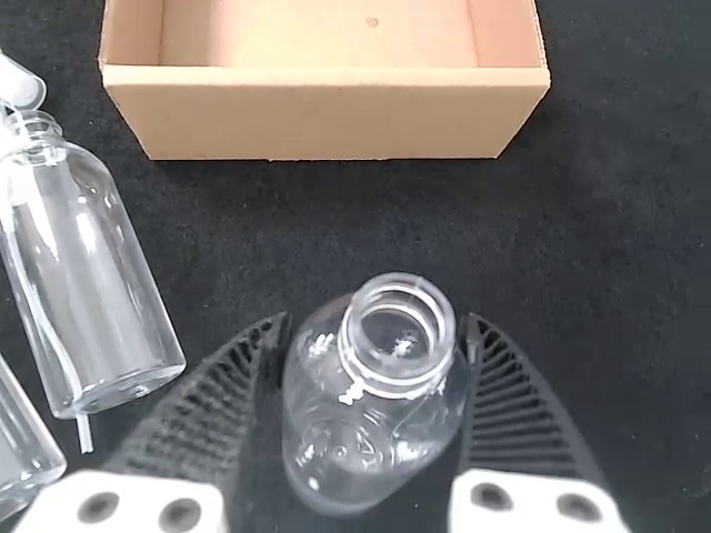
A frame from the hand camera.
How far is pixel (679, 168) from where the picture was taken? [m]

0.231m

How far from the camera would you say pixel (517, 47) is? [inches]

7.9in

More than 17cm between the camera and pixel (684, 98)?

Yes

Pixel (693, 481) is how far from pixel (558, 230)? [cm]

10.9cm

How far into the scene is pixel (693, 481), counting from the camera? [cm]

19.1cm

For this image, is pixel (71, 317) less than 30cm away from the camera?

Yes

